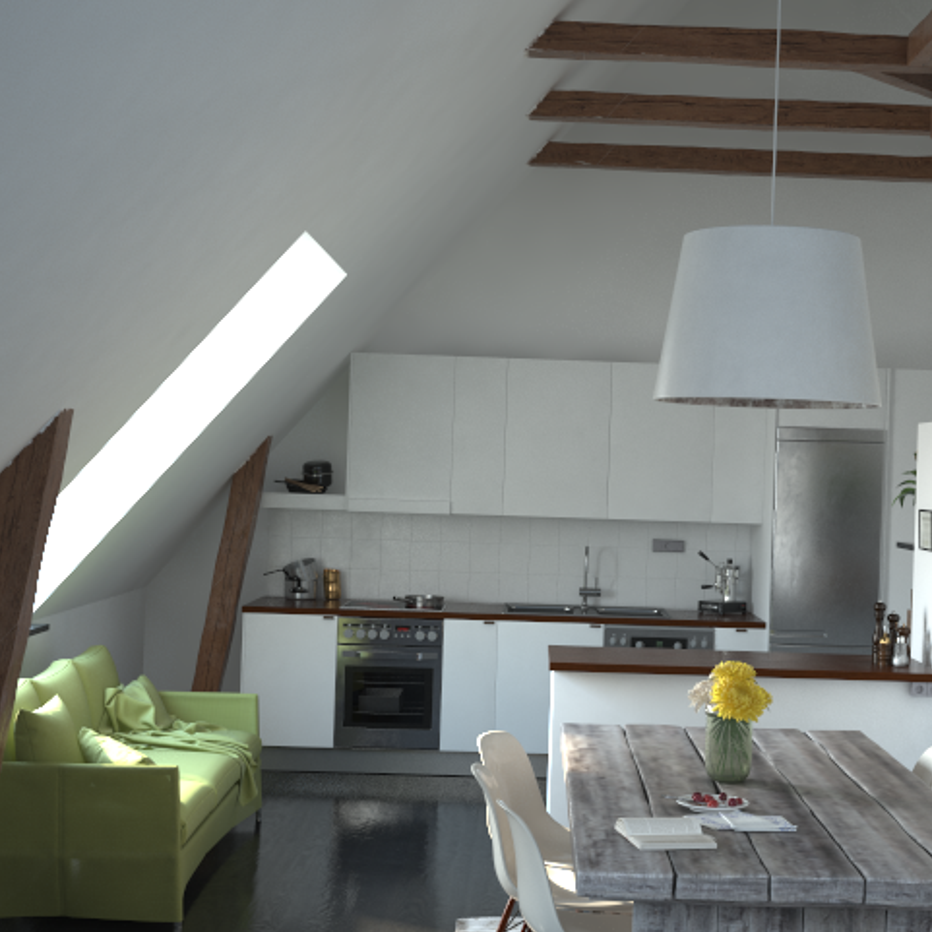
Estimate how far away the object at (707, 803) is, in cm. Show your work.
Opposite edges: (676, 802), (748, 802)
Physical size ≈ 20.4 cm
Size in pixels = 748 - 676 = 72 px
Focal length ≈ 1720 px
Distance = focal length · physical size / size in pixels = 1720 · 20.4 / 72 = 487.3 cm
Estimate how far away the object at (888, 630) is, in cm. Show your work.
Opposite edges: (884, 602), (879, 669)
Physical size ≈ 29.7 cm
Size in pixels = √((884 - 879)² + (669 - 602)²) = 67 px
Distance = focal length · physical size / size in pixels = 1720 · 29.7 / 67 = 762.4 cm
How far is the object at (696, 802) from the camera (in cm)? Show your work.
Opposite edges: (665, 801), (734, 801)
Physical size ≈ 19.2 cm
Size in pixels = 734 - 665 = 69 px
Distance = focal length · physical size / size in pixels = 1720 · 19.2 / 69 = 478.6 cm
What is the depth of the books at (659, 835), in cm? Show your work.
Opposite edges: (619, 834), (709, 833)
Physical size ≈ 23.3 cm
Size in pixels = √((709 - 619)² + (834 - 833)²) = 90 px
Distance = focal length · physical size / size in pixels = 1720 · 23.3 / 90 = 445.3 cm
